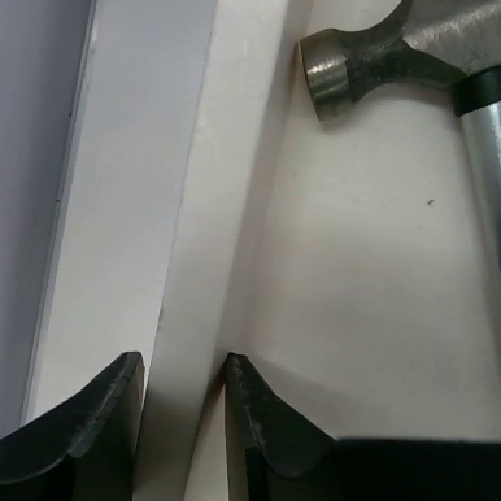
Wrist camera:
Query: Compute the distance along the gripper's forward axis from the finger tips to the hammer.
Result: 34 mm
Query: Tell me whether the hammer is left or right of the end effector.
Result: right
